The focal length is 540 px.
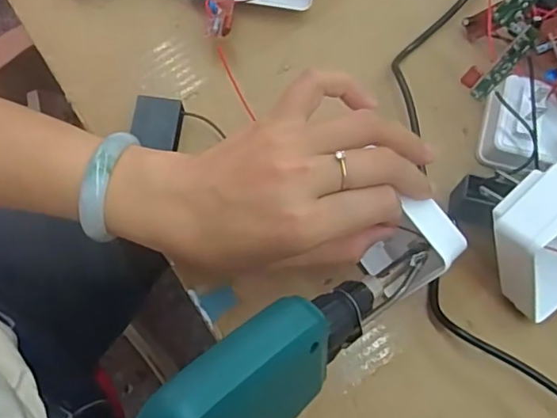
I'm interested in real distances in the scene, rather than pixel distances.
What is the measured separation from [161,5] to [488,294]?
11.32 inches

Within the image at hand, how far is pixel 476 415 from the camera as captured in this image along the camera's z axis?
0.31 m

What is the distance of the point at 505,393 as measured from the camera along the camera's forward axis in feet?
1.03

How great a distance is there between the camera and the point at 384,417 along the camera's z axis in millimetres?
311

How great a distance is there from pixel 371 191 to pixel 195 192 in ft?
0.27

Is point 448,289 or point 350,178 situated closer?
point 350,178

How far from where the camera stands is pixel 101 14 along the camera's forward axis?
376 mm

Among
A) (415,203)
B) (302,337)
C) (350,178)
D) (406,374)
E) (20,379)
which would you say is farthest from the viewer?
(20,379)

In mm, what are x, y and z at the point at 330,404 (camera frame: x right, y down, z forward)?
(29, 111, 314)

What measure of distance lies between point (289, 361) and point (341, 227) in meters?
0.06

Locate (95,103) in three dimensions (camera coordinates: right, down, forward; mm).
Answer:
(-124, -71, 359)

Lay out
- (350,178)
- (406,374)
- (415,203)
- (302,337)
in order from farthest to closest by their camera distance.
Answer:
(406,374)
(415,203)
(350,178)
(302,337)

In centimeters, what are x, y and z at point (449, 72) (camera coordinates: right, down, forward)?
(11.6, -9.3, 36.8)

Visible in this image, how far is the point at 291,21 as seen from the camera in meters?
0.37

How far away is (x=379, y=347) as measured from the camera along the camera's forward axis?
0.32m

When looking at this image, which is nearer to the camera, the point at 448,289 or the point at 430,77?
the point at 448,289

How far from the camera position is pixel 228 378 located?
0.657ft

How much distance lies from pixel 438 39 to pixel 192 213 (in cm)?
22.2

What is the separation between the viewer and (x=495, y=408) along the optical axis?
0.31 meters

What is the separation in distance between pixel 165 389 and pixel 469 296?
0.20 m

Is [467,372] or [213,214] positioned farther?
[467,372]

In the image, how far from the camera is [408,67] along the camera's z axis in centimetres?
36.4

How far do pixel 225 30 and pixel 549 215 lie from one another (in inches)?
8.57
